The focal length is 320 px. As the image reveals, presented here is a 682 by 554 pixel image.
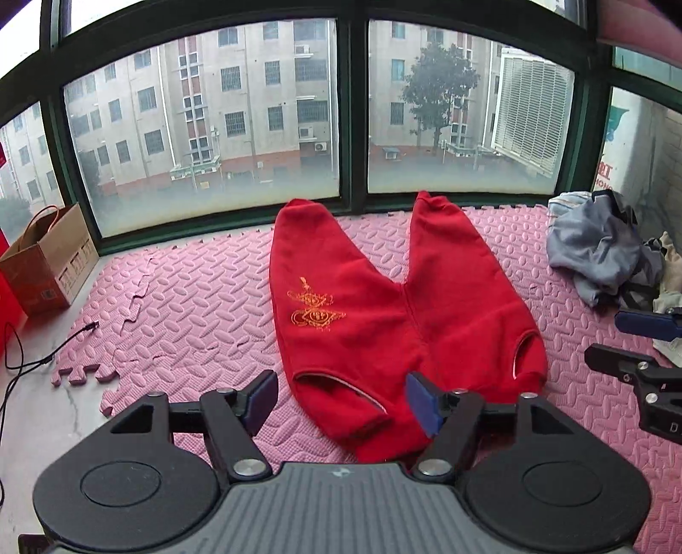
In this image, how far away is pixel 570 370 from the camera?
11.80 inches

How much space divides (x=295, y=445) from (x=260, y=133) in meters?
0.532

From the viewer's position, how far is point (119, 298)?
419mm

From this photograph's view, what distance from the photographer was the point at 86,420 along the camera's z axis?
0.261m

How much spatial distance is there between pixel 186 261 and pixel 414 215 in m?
0.401

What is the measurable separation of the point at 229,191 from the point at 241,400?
0.584m

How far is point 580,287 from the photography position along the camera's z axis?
0.398 m

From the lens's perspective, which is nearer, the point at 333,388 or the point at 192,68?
the point at 333,388

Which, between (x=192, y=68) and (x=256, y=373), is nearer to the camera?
(x=256, y=373)

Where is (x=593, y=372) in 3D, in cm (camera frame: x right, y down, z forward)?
(30.8, 8.8, 29.1)

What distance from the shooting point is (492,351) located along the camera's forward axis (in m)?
0.288

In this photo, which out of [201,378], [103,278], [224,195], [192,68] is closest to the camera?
[201,378]

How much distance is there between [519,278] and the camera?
1.446ft

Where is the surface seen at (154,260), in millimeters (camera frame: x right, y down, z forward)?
(-341, -73, 501)

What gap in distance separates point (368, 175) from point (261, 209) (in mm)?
226

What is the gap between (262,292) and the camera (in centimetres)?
42.1

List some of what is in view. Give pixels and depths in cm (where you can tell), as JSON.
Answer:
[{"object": "paper bag", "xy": [46, 260]}, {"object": "pink foam mat", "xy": [192, 307], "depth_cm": 40.1}]

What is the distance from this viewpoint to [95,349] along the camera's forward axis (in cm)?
33.6
